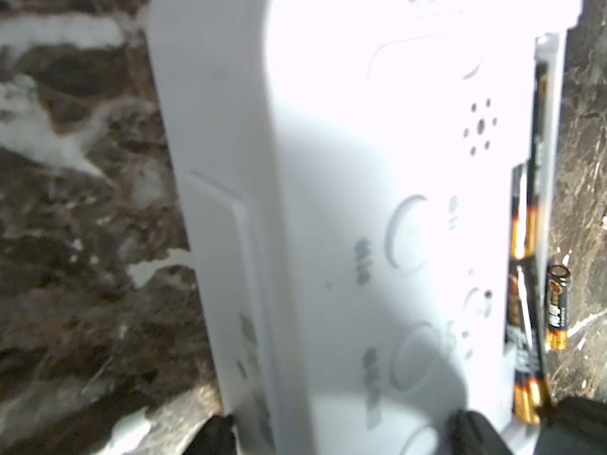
Say the depth of the spot at pixel (x=503, y=17).
6.8 centimetres
Straight-line distance, the spot at pixel (x=503, y=17) to the spot at pixel (x=235, y=128)?
4.8 centimetres
How far from the camera would you say the spot at pixel (x=437, y=110) is?
6.5 centimetres
whats closer to the camera the spot at pixel (x=543, y=53) or the spot at pixel (x=302, y=319)
the spot at pixel (x=302, y=319)
Length of the straight line joining the spot at pixel (x=302, y=319) and the spot at pixel (x=90, y=396)?
6.0 centimetres
Is the spot at pixel (x=90, y=396) less than 4 centimetres out from the lens? Yes or no?
no
Out of the spot at pixel (x=235, y=128) and the spot at pixel (x=559, y=382), which is closer in?
the spot at pixel (x=235, y=128)
Determine the distance from the spot at pixel (x=543, y=53) to the spot at pixel (x=437, y=110).
4.0 centimetres
